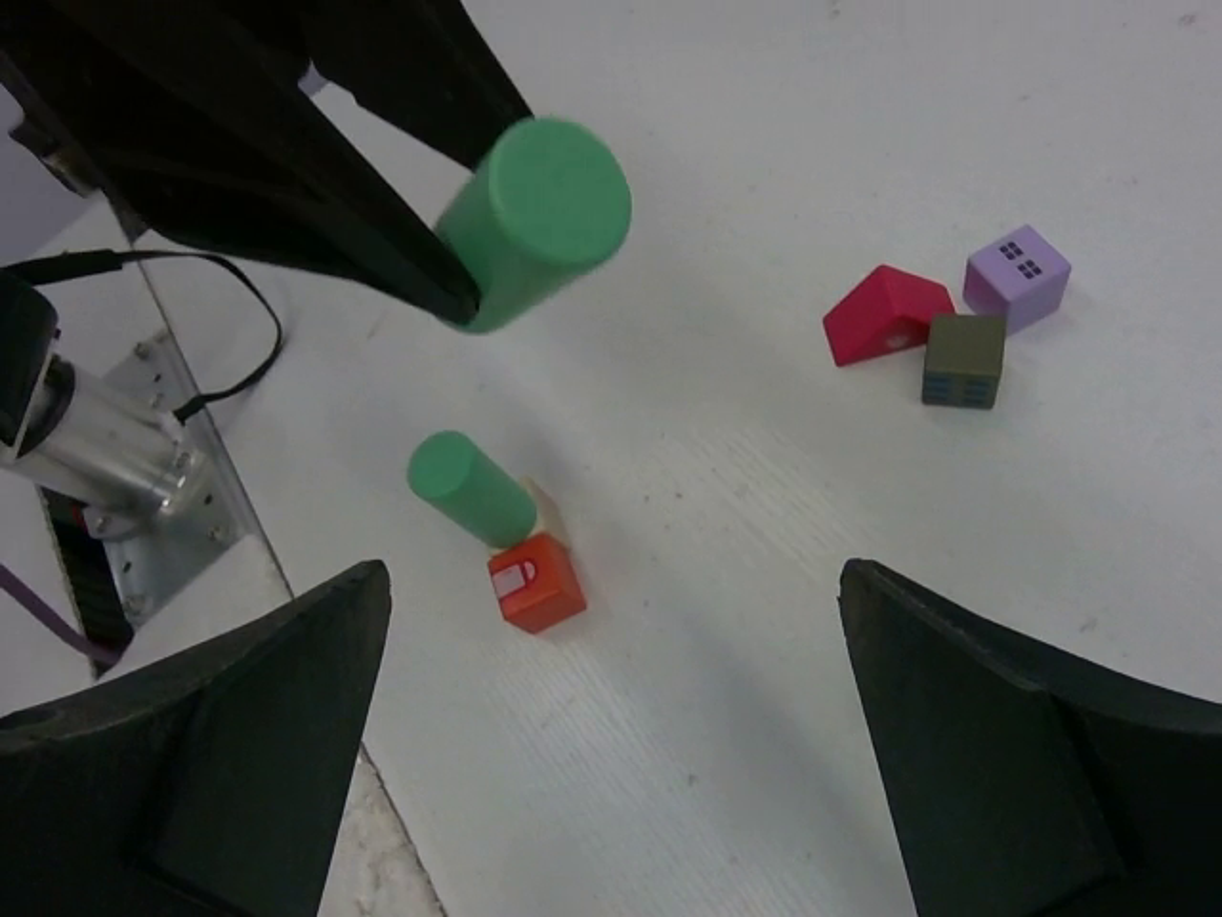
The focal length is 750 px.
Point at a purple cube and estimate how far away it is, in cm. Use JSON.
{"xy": [1016, 277], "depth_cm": 30.9}
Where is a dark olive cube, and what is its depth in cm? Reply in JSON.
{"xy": [965, 352], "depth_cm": 30.4}
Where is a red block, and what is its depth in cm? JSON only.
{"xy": [888, 310], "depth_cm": 32.3}
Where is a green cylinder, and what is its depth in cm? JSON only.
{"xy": [541, 214], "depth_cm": 13.7}
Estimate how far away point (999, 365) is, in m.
0.297
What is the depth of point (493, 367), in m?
0.414
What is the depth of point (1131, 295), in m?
0.322
